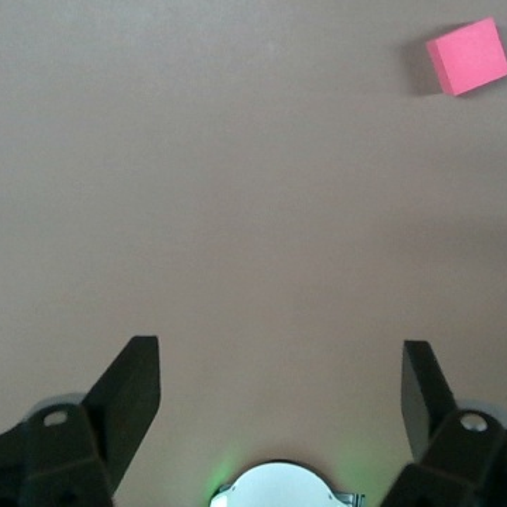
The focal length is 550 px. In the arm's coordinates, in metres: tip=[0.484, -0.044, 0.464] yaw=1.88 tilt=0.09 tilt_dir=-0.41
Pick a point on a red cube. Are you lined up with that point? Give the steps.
Red cube: at (471, 57)
Spot straight below the gripper: (330, 164)
Offset right in the image ≈ 0.142 m
Offset up in the image ≈ 0.114 m
Image right, in the arm's axes = (cos(yaw), sin(yaw)) = (cos(1.88), sin(1.88)) = (-0.304, 0.953)
Image up, in the arm's axes = (-sin(yaw), cos(yaw)) = (-0.953, -0.304)
Move = offset right × image right + offset up × image up = 0.142 × (-0.304, 0.953) + 0.114 × (-0.953, -0.304) = (-0.152, 0.101) m
Target = tip + move = (0.484, -0.044) + (-0.152, 0.101) = (0.332, 0.057) m
Distance to move = √((-0.152)² + 0.101²) = 0.182 m
Lined up (within 0.02 m)? 0.182 ≥ 0.02, so no
